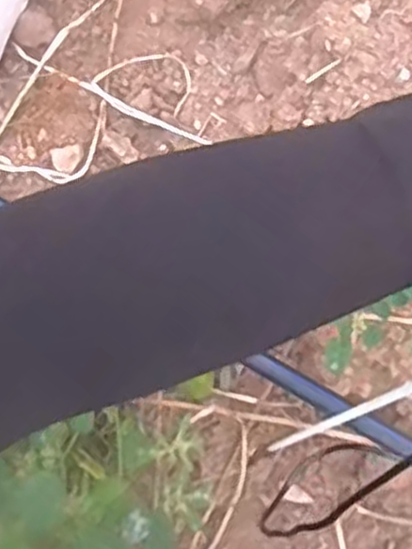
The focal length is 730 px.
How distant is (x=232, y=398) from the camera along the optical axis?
0.972 m

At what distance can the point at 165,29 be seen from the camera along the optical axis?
956mm

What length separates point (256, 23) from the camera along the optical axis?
0.965m

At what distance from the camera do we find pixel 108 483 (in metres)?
0.789

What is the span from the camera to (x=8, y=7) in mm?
902

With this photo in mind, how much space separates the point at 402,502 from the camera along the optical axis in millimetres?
975

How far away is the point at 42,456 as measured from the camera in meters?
0.772

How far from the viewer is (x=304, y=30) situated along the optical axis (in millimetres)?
908
